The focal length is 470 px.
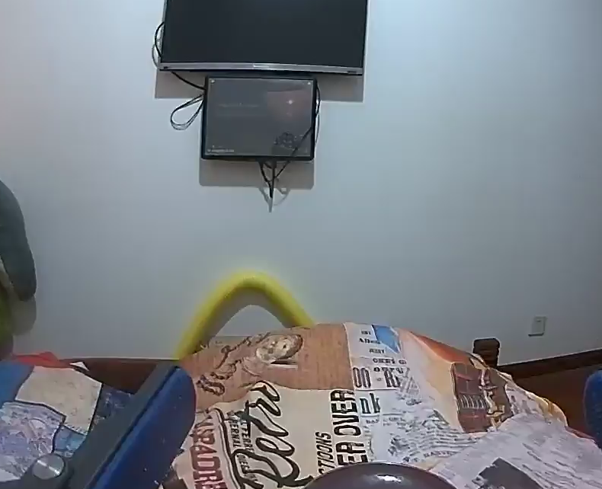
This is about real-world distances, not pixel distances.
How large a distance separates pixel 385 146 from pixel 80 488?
1.718 m

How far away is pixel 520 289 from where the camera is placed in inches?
73.73

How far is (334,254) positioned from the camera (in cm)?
176.0

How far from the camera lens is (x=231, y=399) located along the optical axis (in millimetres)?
796

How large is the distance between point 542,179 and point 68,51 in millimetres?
2006

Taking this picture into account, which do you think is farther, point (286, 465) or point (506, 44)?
point (506, 44)

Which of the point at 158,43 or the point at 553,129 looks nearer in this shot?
the point at 158,43

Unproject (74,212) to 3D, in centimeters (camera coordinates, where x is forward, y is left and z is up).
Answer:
(163.5, 87.0, 11.2)

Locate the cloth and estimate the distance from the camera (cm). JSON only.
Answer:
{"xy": [312, 414], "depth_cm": 71.3}

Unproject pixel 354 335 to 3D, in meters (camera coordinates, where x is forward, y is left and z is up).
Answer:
(0.948, -0.107, -0.187)

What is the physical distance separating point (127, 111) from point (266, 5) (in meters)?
0.623

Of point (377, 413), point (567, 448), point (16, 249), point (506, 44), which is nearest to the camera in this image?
point (567, 448)

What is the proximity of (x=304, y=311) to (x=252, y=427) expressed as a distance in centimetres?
113.4

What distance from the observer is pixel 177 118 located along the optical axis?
1619mm

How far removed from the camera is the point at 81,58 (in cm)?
154.1

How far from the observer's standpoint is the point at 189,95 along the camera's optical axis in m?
1.609

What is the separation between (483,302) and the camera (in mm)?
1864

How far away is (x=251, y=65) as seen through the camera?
153.5 cm
